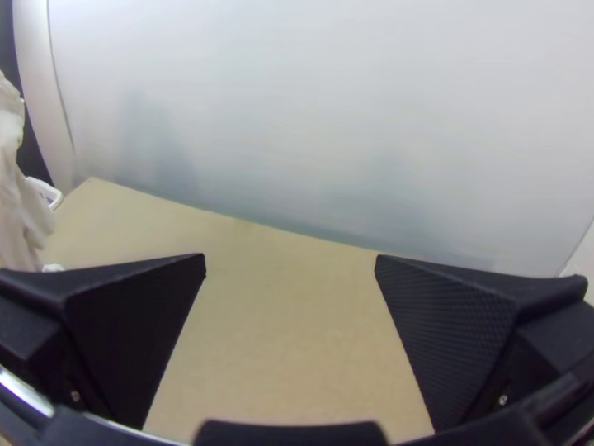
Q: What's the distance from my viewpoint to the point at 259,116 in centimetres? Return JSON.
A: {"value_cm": 59.5}
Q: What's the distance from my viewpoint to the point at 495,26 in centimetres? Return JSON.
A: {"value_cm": 31.7}
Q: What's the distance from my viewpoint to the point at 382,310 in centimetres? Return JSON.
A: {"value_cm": 45.9}
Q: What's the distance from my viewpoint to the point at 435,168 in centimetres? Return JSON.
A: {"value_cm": 54.1}
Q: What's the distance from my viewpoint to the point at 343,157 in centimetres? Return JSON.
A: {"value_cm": 59.5}
